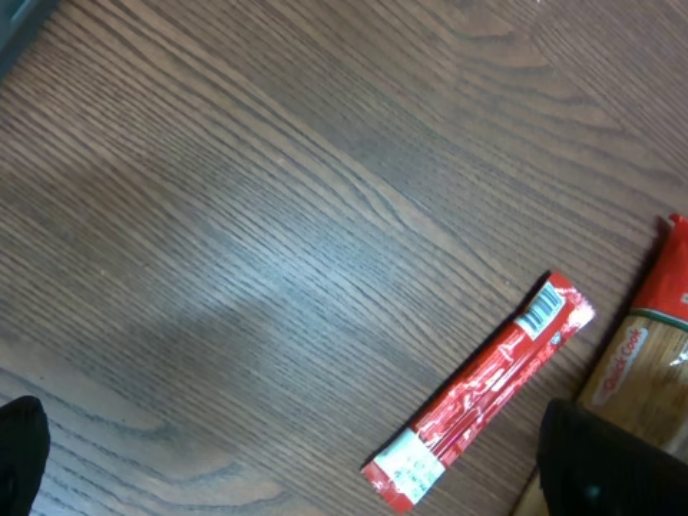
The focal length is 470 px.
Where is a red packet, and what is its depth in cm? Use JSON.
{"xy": [404, 470], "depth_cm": 23.6}
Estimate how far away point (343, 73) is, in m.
0.243
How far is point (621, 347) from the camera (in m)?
0.262
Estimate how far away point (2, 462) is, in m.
0.081
